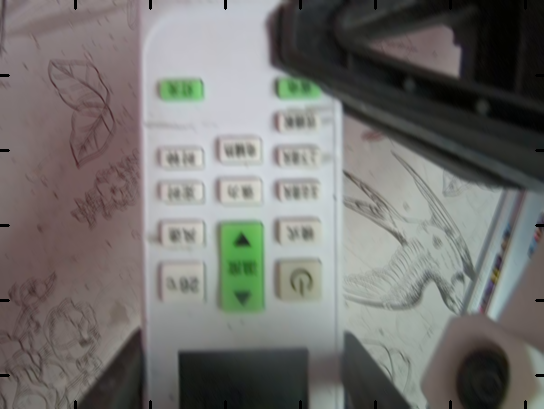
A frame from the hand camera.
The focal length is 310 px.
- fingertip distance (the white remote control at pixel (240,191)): 4.9 cm
